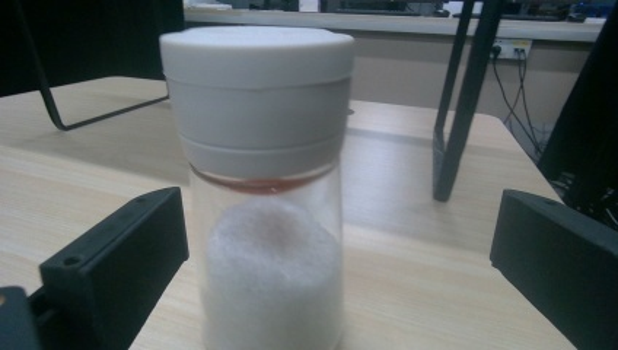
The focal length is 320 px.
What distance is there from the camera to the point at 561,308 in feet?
0.232

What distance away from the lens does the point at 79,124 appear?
41.5 cm

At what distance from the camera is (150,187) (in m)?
0.281

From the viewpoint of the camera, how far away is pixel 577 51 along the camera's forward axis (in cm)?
119.8

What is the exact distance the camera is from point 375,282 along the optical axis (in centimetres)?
17.2

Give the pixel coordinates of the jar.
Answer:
(266, 219)

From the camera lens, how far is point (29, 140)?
1.222ft

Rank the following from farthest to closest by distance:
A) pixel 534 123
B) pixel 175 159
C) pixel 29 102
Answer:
pixel 534 123, pixel 29 102, pixel 175 159

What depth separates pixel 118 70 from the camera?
144.9 centimetres

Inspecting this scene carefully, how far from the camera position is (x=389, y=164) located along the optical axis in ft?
1.011

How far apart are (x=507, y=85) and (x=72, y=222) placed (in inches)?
60.65

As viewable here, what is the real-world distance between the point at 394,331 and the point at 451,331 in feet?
0.087

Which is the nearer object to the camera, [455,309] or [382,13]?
[455,309]

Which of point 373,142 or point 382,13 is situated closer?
point 373,142

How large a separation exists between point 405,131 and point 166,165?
0.910 ft

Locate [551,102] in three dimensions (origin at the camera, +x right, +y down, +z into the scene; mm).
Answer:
(1011, -304, 1300)

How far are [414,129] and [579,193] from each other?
1004mm

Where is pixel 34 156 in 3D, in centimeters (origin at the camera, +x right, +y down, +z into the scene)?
(-28.9, -2.1, 33.3)
